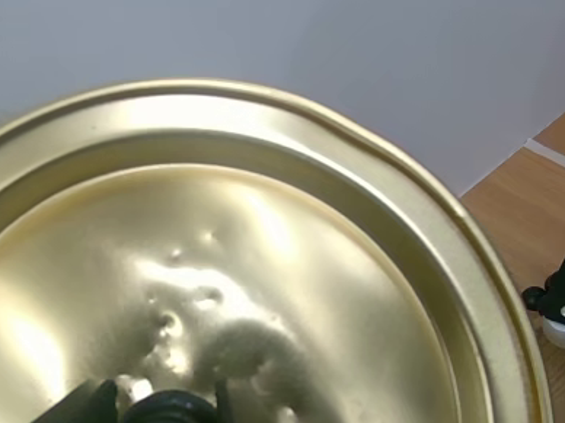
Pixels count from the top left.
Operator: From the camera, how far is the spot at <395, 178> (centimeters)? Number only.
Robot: 14
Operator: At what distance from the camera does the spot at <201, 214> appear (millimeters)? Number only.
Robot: 142
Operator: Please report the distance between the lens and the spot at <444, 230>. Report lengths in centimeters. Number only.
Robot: 14
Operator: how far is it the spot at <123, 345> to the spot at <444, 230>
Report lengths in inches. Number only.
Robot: 3
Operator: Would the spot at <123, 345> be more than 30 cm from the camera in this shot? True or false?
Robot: False
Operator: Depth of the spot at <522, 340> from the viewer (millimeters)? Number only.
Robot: 133
